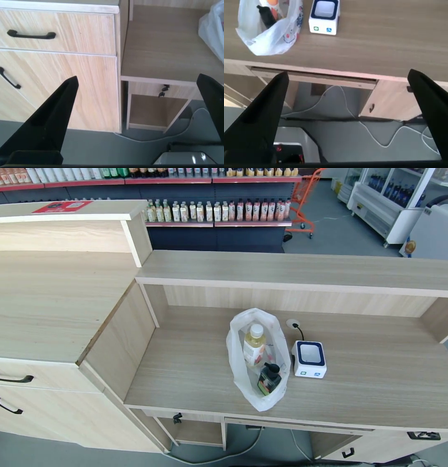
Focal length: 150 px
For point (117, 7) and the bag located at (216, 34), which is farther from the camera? bag located at (216, 34)
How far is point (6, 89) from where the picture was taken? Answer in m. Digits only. 0.683
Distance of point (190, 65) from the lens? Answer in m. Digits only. 0.536
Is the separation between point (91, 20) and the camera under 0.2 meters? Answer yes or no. no
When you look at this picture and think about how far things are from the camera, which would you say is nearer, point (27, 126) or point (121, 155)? point (27, 126)
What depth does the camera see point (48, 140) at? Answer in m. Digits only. 0.084
